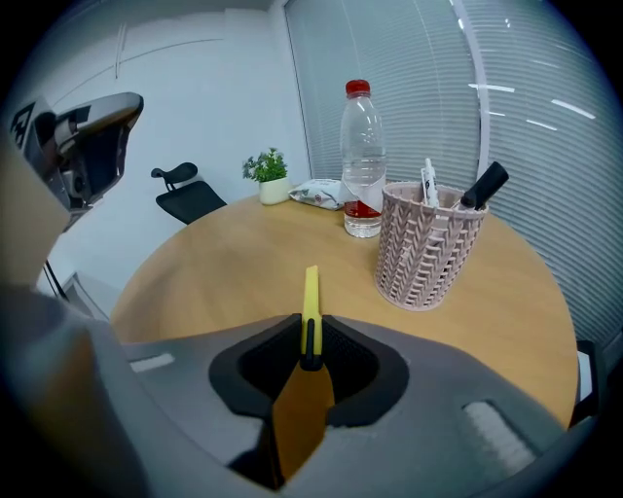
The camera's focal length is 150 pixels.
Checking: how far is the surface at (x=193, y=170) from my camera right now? 752 mm
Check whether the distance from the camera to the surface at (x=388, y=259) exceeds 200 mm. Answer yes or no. no
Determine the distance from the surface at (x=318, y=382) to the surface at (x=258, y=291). 111 mm
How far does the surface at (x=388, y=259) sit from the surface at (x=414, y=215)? 46 mm
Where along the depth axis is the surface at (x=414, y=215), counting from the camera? 81 mm
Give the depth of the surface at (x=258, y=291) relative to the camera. 160 mm
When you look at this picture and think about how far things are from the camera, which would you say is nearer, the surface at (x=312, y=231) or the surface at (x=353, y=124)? the surface at (x=353, y=124)
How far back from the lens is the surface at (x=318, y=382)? 87 mm
